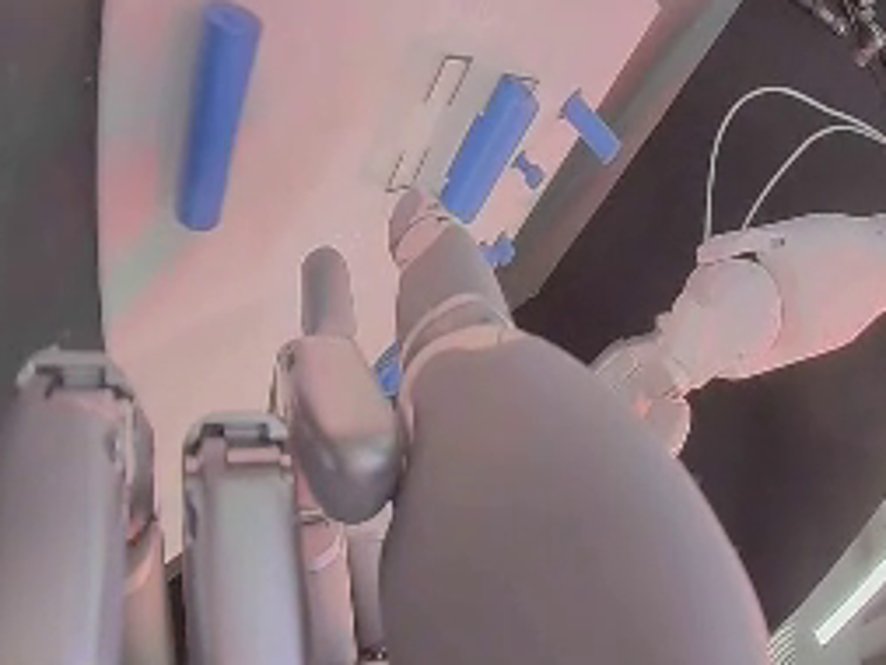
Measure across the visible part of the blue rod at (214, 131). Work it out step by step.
Actual size ≈ 5.0 cm
Endpoints: (201, 230), (233, 5)
Size in the image = √((233 − 201)² + (230 − 5)²) = 227 px
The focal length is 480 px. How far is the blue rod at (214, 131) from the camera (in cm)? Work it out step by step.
Distance = focal length × actual size / size in the image = 480 × 5.0 / 227 = 10.6 cm
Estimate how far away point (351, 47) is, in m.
0.137
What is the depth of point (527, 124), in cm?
20.1
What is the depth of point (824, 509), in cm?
85.2
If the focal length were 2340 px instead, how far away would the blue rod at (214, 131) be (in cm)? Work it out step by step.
Distance = focal length × actual size / size in the image = 2340 × 5.0 / 227 = 51.5 cm
